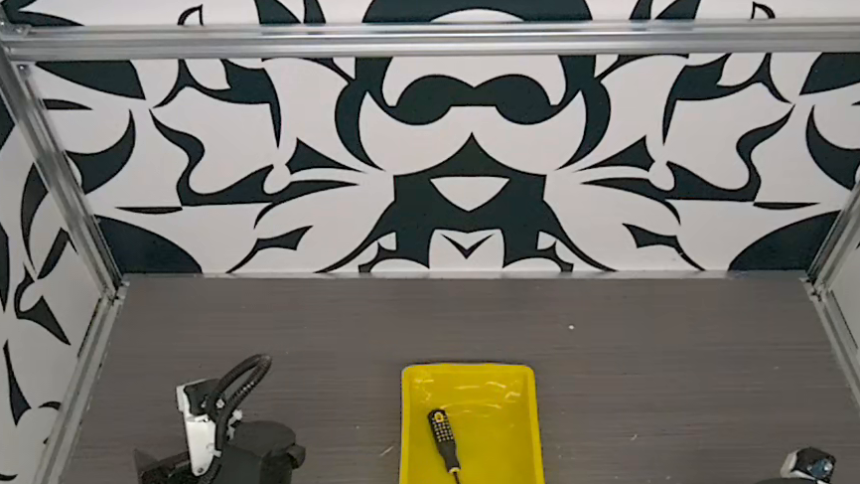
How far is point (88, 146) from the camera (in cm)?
108.7
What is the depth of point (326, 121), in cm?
107.0
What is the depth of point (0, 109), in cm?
100.2
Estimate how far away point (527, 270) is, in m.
1.273
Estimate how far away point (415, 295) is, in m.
1.245
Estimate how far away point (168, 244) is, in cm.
123.0
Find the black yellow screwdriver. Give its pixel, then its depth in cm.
(441, 424), 101.8 cm
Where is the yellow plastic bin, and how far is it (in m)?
(493, 410), 1.070 m
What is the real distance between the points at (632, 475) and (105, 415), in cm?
75.3
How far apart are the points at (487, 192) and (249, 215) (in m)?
0.377
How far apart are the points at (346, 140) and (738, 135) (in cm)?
57.0
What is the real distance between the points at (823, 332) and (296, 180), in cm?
86.3
